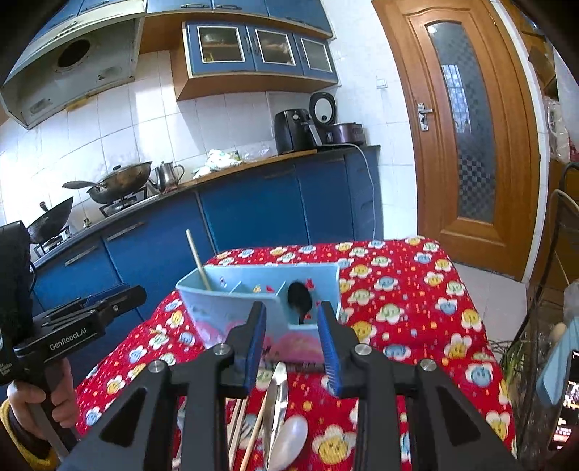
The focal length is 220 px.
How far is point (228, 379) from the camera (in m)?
0.07
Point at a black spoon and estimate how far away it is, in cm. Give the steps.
Pixel: (299, 295)
Endpoints: (290, 283), (308, 314)
Span in pixels = sqrt((308 - 290)^2 + (314 - 283)^2) = 36 px
Actual span: about 4.1 cm
Depth = focal length * actual span / span in pixels = 220 * 4.1 / 36 = 25.1 cm
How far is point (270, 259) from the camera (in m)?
0.50
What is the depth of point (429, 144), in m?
1.03
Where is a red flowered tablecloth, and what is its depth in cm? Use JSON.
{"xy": [405, 297], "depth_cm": 29.2}
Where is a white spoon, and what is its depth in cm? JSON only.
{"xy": [291, 440], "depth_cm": 13.8}
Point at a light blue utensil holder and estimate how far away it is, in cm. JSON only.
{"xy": [232, 312], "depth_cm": 21.6}
